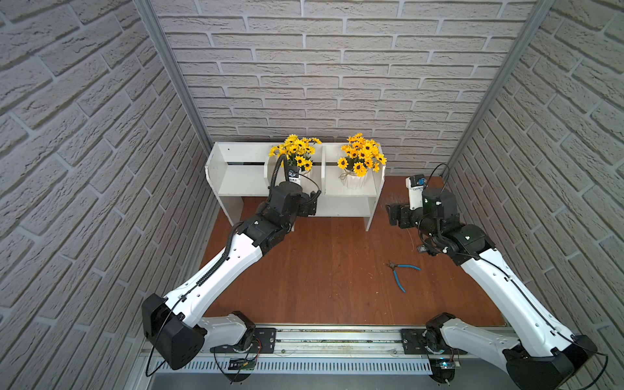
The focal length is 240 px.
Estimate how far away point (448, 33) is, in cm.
78.2
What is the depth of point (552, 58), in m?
0.689
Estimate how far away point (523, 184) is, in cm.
78.4
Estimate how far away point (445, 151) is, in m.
1.163
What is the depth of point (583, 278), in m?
0.604
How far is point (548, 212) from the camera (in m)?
0.694
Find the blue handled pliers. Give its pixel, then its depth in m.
(394, 266), 0.917 m
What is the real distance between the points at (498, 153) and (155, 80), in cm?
125.1
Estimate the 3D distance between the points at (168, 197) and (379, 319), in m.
0.862
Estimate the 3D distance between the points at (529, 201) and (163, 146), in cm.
124.1
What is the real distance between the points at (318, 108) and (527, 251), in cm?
90.8
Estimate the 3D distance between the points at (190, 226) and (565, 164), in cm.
130.2
